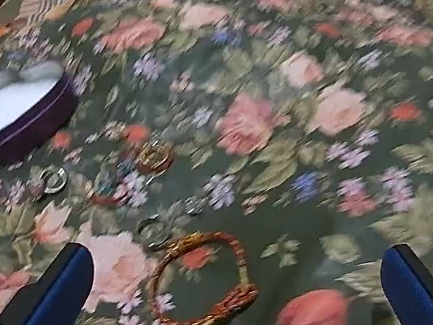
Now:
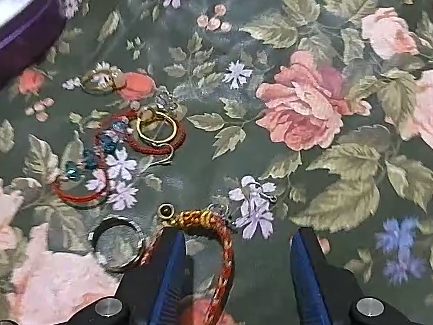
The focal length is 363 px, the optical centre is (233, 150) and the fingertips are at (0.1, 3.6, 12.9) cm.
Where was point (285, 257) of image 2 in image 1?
[241, 213]
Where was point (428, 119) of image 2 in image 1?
[325, 117]
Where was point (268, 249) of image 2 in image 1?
[231, 211]
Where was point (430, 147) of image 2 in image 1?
[327, 132]
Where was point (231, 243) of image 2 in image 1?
[208, 214]
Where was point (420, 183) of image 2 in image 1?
[319, 154]
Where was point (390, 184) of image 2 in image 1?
[301, 159]
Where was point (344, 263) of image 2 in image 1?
[272, 203]
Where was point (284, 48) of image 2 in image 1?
[230, 94]
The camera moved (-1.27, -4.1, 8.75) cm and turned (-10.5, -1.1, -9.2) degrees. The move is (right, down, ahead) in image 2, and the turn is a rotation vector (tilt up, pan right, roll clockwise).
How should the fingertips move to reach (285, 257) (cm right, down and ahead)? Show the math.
Same point in image 1: (241, 213)
Lens distortion: small
Without the rotation = (241, 213) rotated by (10.5, 1.1, 9.2) degrees = (243, 147)
Parallax in y = 147 - 257 = -110 px
Pixels from centre = 147 - 150 = -3 px
Depth = (focal length · move down - pixels from centre · move ahead) / parallax = (363 · (-4.1) - (-3) · 8.75) / (-110) = (-1488.3 - (-26.25)) / (-110) = -1462.05 / (-110) = 13.3 cm
Right of the camera ≈ 2.0 cm
Down from the camera ≈ 4.1 cm
From the fingertips = (right, down, depth) - fingertips = (2.0, 4.1, 13.3) - (0.1, 3.6, 12.9) = (1.9, 0.5, 0.4) cm
Between the fingers? yes
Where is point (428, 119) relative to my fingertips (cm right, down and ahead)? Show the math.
Same point in image 1: (325, 117)
Lens distortion: too large to triangulate
Depth by eye ≈ 14.2 cm
Right of the camera ≈ 8.5 cm
Down from the camera ≈ -1.4 cm
From the fingertips = (right, down, depth) - fingertips = (8.5, -1.4, 14.2) - (0.1, 3.6, 12.9) = (8.4, -5.0, 1.3) cm
Between the fingers? no
